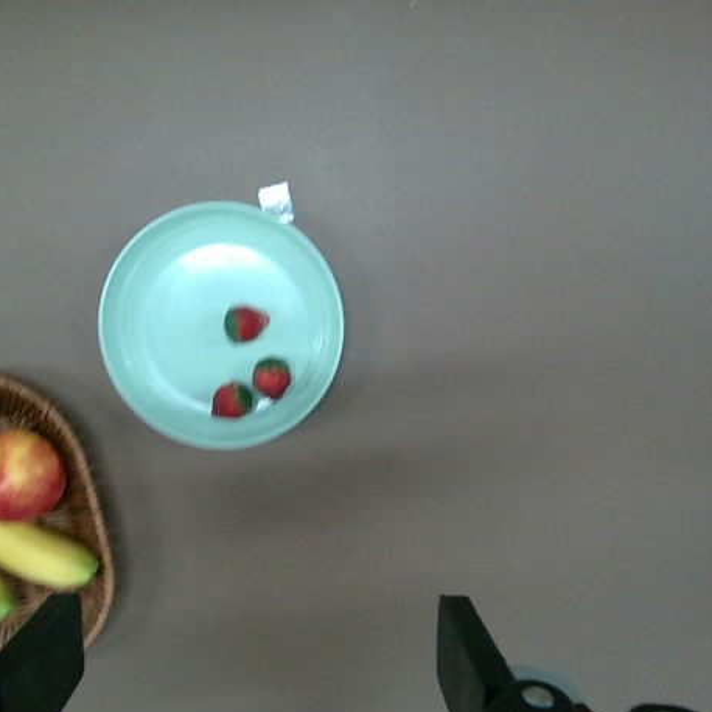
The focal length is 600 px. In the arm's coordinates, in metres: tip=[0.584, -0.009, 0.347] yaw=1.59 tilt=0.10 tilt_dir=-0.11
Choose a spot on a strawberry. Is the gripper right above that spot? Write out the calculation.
Strawberry: at (272, 376)
Where the gripper would land: (293, 378)
Error right in the image ≈ -0.017 m
Error up in the image ≈ 0.003 m
Image right, in the arm's axes = (cos(yaw), sin(yaw)) = (cos(1.59), sin(1.59)) = (-0.019, 1.000)
Image up, in the arm's axes = (-sin(yaw), cos(yaw)) = (-1.000, -0.019)
Move = error right × image right + error up × image up = -0.017 × (-0.019, 1.000) + 0.003 × (-1.000, -0.019) = (-0.003, -0.017) m
Target = tip + move = (0.584, -0.009) + (-0.003, -0.017) = (0.581, -0.026) m
Length of the move = √((-0.003)² + (-0.017)²) = 0.017 m
Lined up (within 0.02 m)? 0.017 < 0.02, so yes
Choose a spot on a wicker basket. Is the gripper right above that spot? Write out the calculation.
Wicker basket: at (10, 403)
Where the gripper would land: (293, 378)
Error right in the image ≈ -0.240 m
Error up in the image ≈ -0.016 m
Image right, in the arm's axes = (cos(yaw), sin(yaw)) = (cos(1.59), sin(1.59)) = (-0.019, 1.000)
Image up, in the arm's axes = (-sin(yaw), cos(yaw)) = (-1.000, -0.019)
Move = error right × image right + error up × image up = -0.240 × (-0.019, 1.000) + (-0.016) × (-1.000, -0.019) = (0.021, -0.240) m
Target = tip + move = (0.584, -0.009) + (0.021, -0.240) = (0.605, -0.249) m
Length of the move = √(0.021² + (-0.240)²) = 0.241 m
Lined up (within 0.02 m)? 0.241 ≥ 0.02, so no
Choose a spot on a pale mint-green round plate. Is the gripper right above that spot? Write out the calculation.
Pale mint-green round plate: at (207, 257)
Where the gripper would land: (293, 378)
Error right in the image ≈ -0.068 m
Error up in the image ≈ 0.100 m
Image right, in the arm's axes = (cos(yaw), sin(yaw)) = (cos(1.59), sin(1.59)) = (-0.019, 1.000)
Image up, in the arm's axes = (-sin(yaw), cos(yaw)) = (-1.000, -0.019)
Move = error right × image right + error up × image up = -0.068 × (-0.019, 1.000) + 0.100 × (-1.000, -0.019) = (-0.099, -0.070) m
Target = tip + move = (0.584, -0.009) + (-0.099, -0.070) = (0.485, -0.079) m
Length of the move = √((-0.099)² + (-0.070)²) = 0.121 m
Lined up (within 0.02 m)? 0.121 ≥ 0.02, so no
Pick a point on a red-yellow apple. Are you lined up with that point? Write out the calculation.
Red-yellow apple: at (13, 478)
Where the gripper would land: (293, 378)
Error right in the image ≈ -0.215 m
Error up in the image ≈ -0.062 m
Image right, in the arm's axes = (cos(yaw), sin(yaw)) = (cos(1.59), sin(1.59)) = (-0.019, 1.000)
Image up, in the arm's axes = (-sin(yaw), cos(yaw)) = (-1.000, -0.019)
Move = error right × image right + error up × image up = -0.215 × (-0.019, 1.000) + (-0.062) × (-1.000, -0.019) = (0.066, -0.214) m
Target = tip + move = (0.584, -0.009) + (0.066, -0.214) = (0.650, -0.223) m
Length of the move = √(0.066² + (-0.214)²) = 0.224 m
Lined up (within 0.02 m)? 0.224 ≥ 0.02, so no
